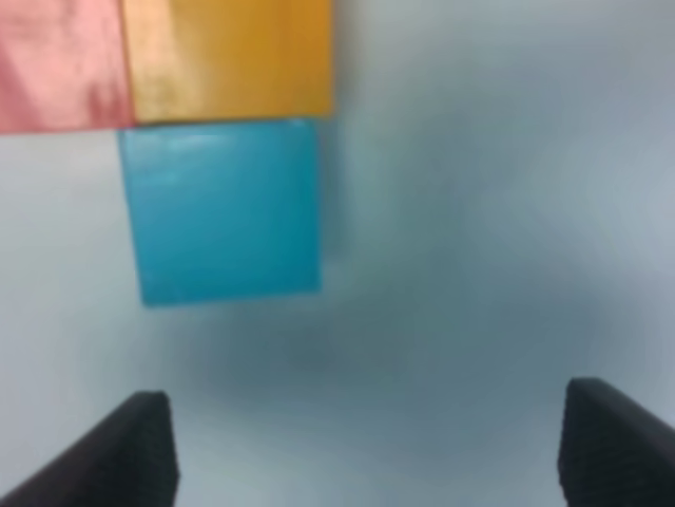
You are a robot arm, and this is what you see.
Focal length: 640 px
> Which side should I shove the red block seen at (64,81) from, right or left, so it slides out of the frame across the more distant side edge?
Left.
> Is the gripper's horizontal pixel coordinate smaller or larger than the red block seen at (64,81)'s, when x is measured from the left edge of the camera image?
Larger.
